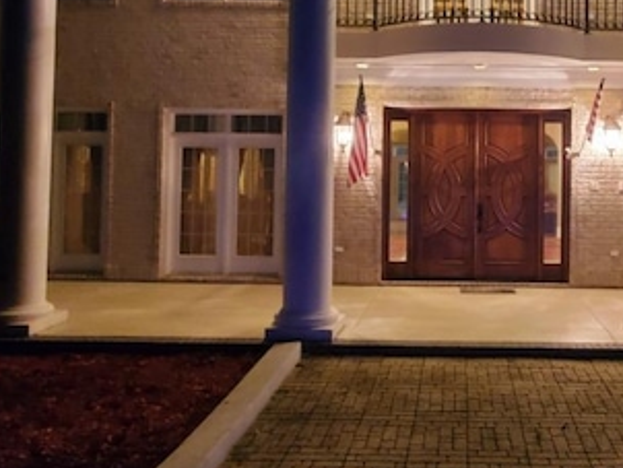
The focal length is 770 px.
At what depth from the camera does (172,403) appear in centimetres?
729

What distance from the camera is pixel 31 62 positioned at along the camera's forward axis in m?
9.24

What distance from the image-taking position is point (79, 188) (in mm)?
12973

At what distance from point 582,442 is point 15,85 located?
7.13 meters

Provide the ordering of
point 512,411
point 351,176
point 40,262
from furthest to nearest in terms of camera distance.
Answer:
point 351,176, point 40,262, point 512,411

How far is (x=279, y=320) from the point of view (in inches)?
347

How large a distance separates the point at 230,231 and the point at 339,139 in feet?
7.55

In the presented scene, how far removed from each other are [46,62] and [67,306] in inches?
129

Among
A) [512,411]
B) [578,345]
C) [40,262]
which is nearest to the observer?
[512,411]

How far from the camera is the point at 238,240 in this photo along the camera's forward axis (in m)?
12.7

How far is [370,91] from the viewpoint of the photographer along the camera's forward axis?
38.6 ft

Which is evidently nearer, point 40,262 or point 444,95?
point 40,262

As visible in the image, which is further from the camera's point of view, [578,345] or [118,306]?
[118,306]

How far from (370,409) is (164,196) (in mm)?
6539

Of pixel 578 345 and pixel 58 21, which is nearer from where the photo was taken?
pixel 578 345

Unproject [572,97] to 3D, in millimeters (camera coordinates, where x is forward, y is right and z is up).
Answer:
(11178, 3961, 2052)

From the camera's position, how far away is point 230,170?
12.5m

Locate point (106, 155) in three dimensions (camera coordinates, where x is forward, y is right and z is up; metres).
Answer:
(12.66, -3.13, 1.27)

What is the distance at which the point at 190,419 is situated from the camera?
6.85 meters

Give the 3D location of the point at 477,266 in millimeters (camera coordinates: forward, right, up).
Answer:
(11806, 2561, -510)

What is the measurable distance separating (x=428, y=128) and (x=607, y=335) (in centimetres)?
455

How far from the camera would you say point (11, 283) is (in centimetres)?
947

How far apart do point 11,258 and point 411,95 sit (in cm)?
580
